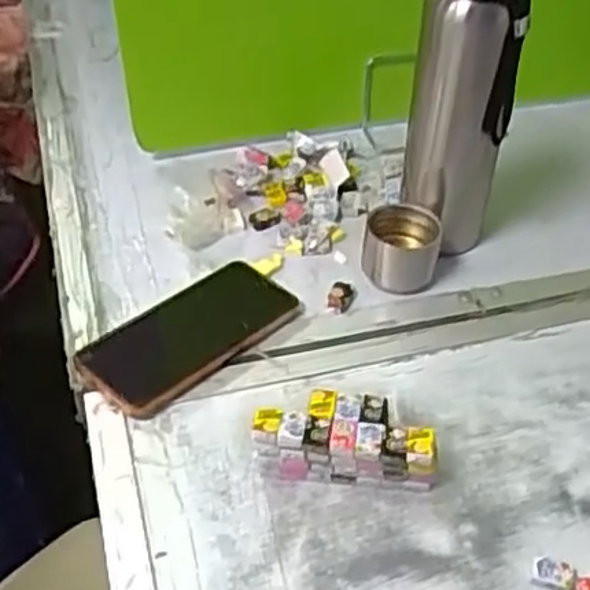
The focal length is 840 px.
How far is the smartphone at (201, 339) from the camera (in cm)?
63.4
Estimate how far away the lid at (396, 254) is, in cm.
69.7
